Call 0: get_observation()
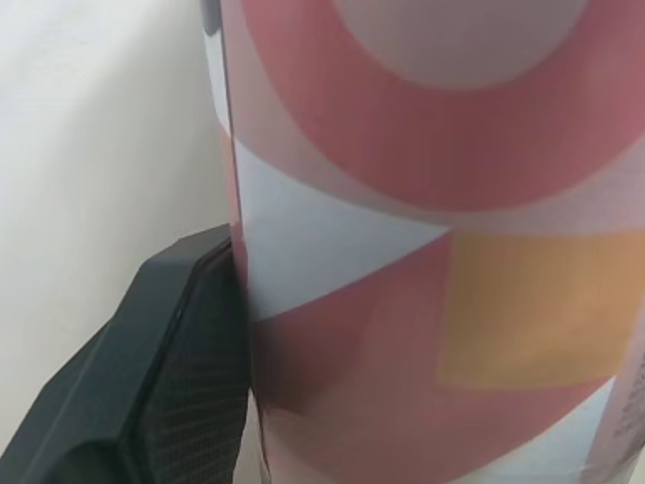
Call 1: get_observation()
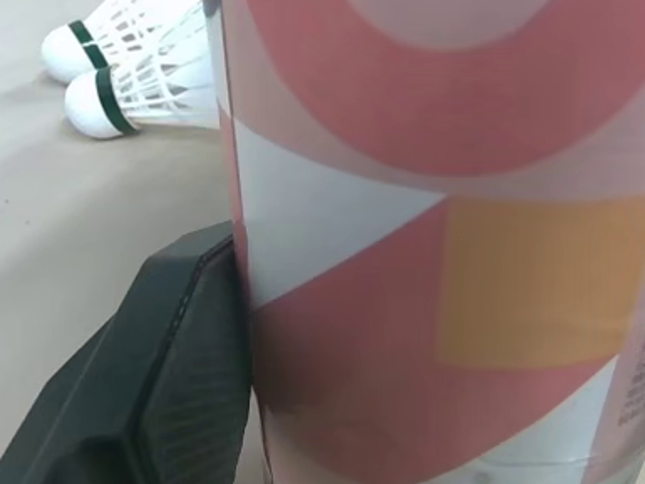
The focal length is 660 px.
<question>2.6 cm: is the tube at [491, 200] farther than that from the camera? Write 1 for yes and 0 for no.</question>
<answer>1</answer>
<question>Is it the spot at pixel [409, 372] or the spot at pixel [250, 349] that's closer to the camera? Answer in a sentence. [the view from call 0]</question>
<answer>Weighing the spot at pixel [409, 372] against the spot at pixel [250, 349] for camera distance, the nearer is the spot at pixel [409, 372].</answer>
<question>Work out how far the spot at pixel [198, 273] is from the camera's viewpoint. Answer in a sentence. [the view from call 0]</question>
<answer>In camera coordinates, the spot at pixel [198, 273] has a depth of 7.4 cm.</answer>
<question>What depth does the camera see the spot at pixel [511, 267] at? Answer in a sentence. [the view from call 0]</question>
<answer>The spot at pixel [511, 267] is at a depth of 5.5 cm.</answer>
